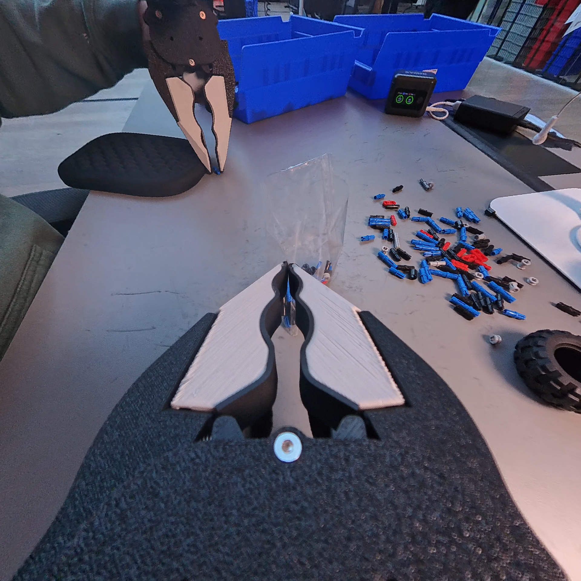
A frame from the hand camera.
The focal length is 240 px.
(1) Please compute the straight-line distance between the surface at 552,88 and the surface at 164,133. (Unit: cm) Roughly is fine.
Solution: distance from the surface at 552,88 to the surface at 164,133 is roughly 473 cm
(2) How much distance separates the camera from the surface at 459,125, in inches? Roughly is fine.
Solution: Seen from the camera, the surface at 459,125 lies at a depth of 18 in.
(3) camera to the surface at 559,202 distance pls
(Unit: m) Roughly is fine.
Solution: The surface at 559,202 lies at roughly 0.31 m from the camera.
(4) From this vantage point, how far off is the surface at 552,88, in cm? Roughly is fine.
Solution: From the lens, the surface at 552,88 is about 294 cm away.
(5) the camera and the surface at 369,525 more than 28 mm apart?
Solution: Yes
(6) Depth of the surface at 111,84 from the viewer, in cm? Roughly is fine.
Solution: Looking through the camera, the surface at 111,84 is about 32 cm away.
